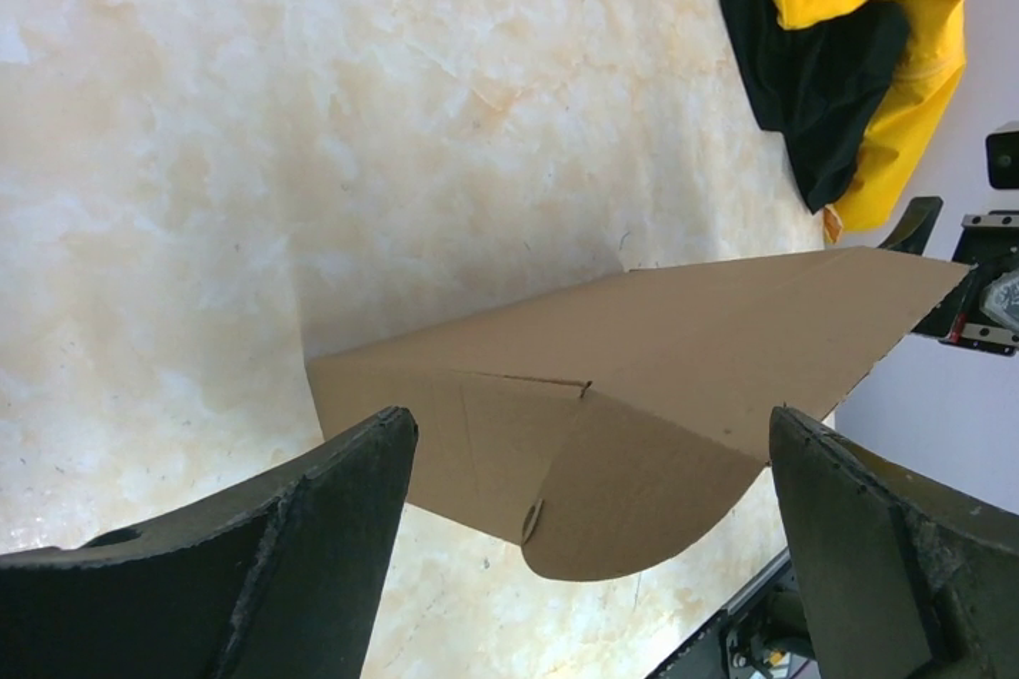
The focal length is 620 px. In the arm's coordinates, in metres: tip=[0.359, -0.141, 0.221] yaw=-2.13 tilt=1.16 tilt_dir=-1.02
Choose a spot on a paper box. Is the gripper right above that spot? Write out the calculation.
Paper box: at (590, 395)
Spot straight below the gripper: (278, 410)
Error right in the image ≈ 0.021 m
Error up in the image ≈ 0.006 m
Image right, in the arm's axes = (cos(yaw), sin(yaw)) = (cos(-2.13), sin(-2.13)) = (-0.531, -0.848)
Image up, in the arm's axes = (-sin(yaw), cos(yaw)) = (0.848, -0.531)
Move = error right × image right + error up × image up = 0.021 × (-0.531, -0.848) + 0.006 × (0.848, -0.531) = (-0.006, -0.021) m
Target = tip + move = (0.359, -0.141) + (-0.006, -0.021) = (0.353, -0.162) m
Distance to move = √((-0.006)² + (-0.021)²) = 0.022 m
Lined up (within 0.02 m)? 0.022 ≥ 0.02, so no
